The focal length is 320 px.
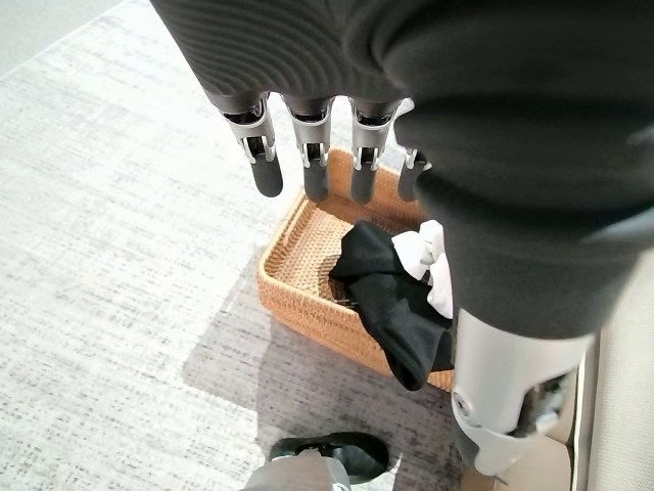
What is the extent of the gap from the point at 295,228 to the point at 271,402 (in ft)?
1.005

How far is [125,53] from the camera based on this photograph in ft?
2.850

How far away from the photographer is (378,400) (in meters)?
0.593

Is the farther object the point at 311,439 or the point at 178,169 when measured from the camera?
the point at 178,169

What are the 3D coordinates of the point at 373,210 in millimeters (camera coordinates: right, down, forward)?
(77, -100, 606)

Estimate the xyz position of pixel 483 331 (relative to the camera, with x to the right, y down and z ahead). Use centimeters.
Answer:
(3.2, 1.5, 6.9)

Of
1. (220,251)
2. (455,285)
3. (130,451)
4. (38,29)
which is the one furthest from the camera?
(38,29)

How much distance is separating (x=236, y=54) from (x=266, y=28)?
1.6 cm

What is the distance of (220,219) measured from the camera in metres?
0.696

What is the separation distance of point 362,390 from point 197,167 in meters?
0.610

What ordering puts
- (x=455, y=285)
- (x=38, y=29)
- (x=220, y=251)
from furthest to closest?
(x=38, y=29) → (x=220, y=251) → (x=455, y=285)

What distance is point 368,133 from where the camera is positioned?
0.466ft

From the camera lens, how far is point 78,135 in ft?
2.382

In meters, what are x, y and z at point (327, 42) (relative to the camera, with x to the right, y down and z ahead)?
(-0.001, -0.047, 0.069)

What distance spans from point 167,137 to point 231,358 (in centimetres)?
55.3

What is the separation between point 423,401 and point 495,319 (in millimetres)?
615

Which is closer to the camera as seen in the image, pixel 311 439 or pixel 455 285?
pixel 455 285

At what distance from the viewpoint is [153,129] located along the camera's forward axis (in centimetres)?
77.1

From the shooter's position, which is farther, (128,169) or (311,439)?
(128,169)

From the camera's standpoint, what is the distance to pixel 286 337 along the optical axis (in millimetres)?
611

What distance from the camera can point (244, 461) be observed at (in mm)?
512

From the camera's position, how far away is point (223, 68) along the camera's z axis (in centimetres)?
8.8

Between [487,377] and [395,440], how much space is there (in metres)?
0.581
